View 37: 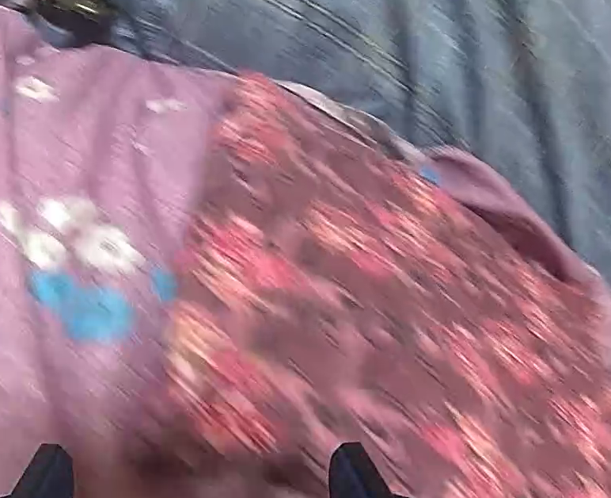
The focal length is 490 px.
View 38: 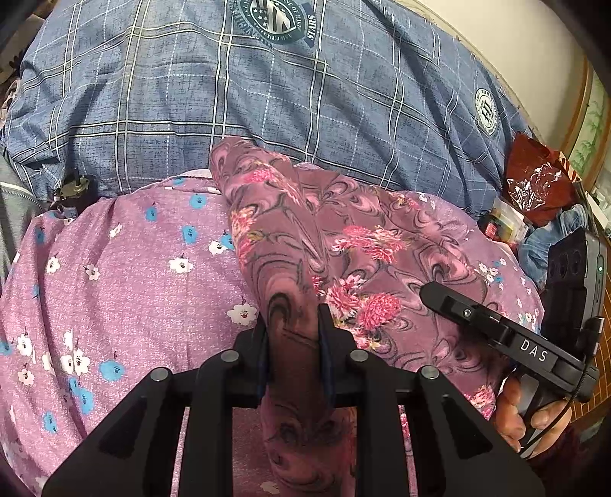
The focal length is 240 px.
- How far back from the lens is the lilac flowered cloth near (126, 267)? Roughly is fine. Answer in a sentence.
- The lilac flowered cloth near (126, 267) lies at roughly 190 mm from the camera.
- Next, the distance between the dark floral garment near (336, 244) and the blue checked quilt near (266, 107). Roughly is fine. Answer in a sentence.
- The dark floral garment near (336, 244) and the blue checked quilt near (266, 107) are 225 mm apart.
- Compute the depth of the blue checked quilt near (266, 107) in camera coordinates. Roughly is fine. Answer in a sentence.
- Looking through the camera, the blue checked quilt near (266, 107) is about 275 mm away.
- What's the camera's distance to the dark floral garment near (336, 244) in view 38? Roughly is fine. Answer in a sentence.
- From the lens, the dark floral garment near (336, 244) in view 38 is about 172 mm away.
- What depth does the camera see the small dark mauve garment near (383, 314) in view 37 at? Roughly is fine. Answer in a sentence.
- The small dark mauve garment near (383, 314) in view 37 is at a depth of 257 mm.
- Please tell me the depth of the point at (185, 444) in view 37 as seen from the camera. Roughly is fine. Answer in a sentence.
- The point at (185, 444) in view 37 lies at roughly 146 mm from the camera.
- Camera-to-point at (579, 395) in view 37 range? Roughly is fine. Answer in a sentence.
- Measured from the camera, the point at (579, 395) in view 37 is 370 mm away.
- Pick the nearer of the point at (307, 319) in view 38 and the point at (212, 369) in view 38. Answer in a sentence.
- Looking at the point at (307, 319) in view 38 and the point at (212, 369) in view 38, what sits nearer the lens is the point at (212, 369) in view 38.
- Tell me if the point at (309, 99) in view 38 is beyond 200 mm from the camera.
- Yes.
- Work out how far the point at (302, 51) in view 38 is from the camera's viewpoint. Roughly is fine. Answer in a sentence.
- The image puts the point at (302, 51) in view 38 at a depth of 243 mm.
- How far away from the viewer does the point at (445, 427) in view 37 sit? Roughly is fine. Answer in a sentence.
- From the look of it, the point at (445, 427) in view 37 is 229 mm from the camera.
